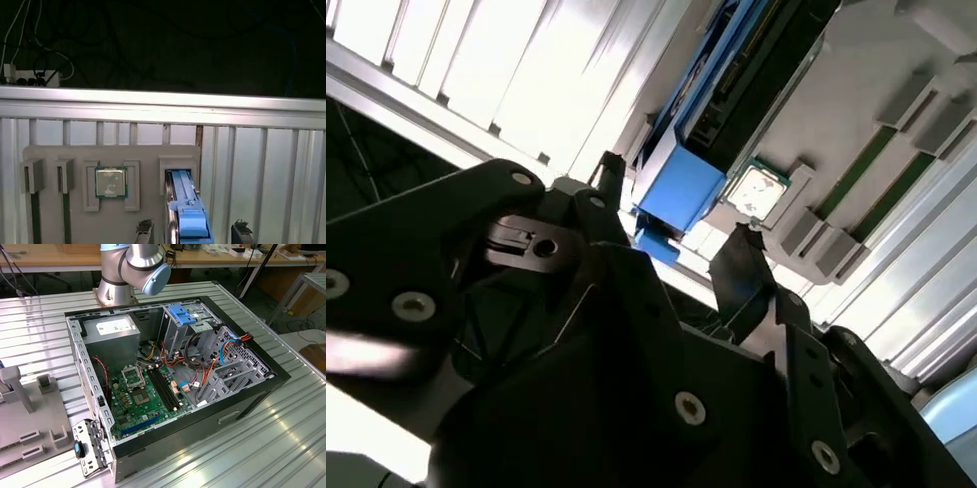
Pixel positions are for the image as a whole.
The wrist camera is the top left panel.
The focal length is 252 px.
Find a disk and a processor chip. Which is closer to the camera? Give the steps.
Disk: at (189, 226), depth ≈ 15.3 cm
Processor chip: at (111, 182), depth ≈ 28.7 cm
Comparison: 15.3 < 28.7
Closer: disk
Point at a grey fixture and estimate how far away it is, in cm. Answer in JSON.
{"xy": [57, 159], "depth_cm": 28.8}
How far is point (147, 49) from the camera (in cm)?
109.8
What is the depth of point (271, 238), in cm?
32.4
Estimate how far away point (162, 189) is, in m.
0.286
